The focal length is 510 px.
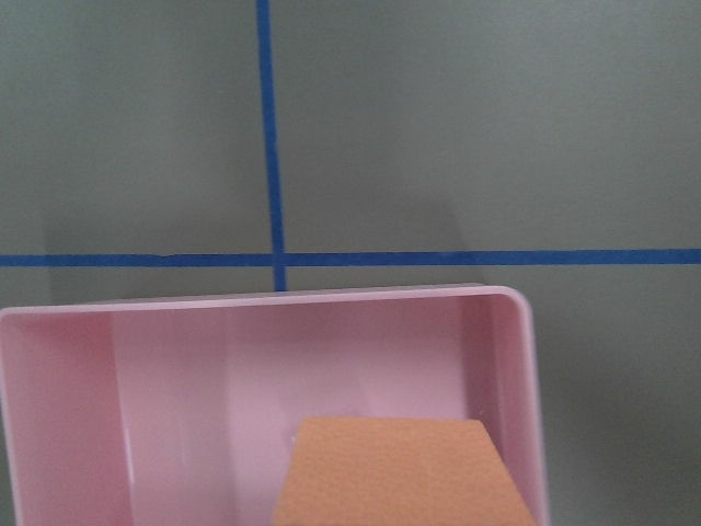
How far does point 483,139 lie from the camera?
35.2cm

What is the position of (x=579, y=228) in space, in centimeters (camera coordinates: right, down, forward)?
(15.6, -2.2, 34.3)

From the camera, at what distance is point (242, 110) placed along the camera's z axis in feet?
1.266

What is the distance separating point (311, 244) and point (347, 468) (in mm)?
261

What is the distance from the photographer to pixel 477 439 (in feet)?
0.473

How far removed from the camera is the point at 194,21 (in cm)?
38.9

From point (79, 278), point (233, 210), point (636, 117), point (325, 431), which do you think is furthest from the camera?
point (79, 278)

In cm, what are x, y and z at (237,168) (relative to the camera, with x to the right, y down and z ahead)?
(-8.8, -7.2, 39.0)

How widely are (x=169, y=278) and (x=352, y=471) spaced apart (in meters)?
0.317

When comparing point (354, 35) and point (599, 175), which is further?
point (354, 35)

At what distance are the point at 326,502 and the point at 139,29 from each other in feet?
1.321

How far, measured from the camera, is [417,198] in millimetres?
364

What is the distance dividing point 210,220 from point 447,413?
0.232 m

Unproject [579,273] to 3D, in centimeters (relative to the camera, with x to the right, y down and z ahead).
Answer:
(15.7, 0.8, 34.5)

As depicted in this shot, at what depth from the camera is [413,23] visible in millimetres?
356

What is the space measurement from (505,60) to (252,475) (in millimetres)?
362

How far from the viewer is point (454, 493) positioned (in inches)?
4.74

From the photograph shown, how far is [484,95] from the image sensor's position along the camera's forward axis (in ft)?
1.148

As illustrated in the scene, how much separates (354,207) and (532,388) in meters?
0.176

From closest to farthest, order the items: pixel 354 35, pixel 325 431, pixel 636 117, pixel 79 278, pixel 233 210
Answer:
pixel 325 431 < pixel 636 117 < pixel 354 35 < pixel 233 210 < pixel 79 278

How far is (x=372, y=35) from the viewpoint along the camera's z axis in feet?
1.189

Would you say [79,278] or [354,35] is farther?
[79,278]

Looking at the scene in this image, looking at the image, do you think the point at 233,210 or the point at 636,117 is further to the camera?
the point at 233,210
